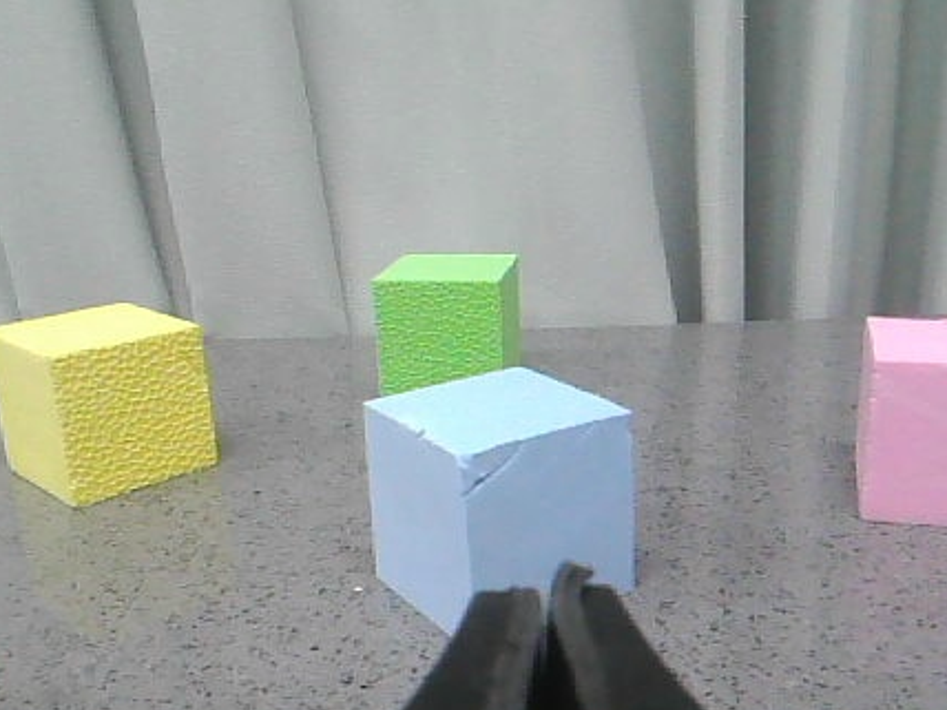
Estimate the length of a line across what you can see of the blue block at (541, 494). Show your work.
Physical size ~ 8.1 cm
Edges: (373, 507), (633, 487)
Size in the image = sqrt((633 - 373)**2 + (507 - 487)**2) = 261 px
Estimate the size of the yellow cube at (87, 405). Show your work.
Physical size ~ 8.4 cm
Edges: (1, 422), (206, 384)
Size in the image = sqrt((206 - 1)**2 + (422 - 384)**2) = 208 px
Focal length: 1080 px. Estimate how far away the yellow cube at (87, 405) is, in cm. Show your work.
Distance = focal length * physical size / size in the image = 1080 * 8.4 / 208 = 43.6 cm
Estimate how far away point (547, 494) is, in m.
0.309
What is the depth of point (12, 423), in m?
0.438
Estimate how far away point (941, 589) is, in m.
0.337
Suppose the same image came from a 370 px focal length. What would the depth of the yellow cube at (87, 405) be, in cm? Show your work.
Distance = focal length * physical size / size in the image = 370 * 8.4 / 208 = 14.9 cm
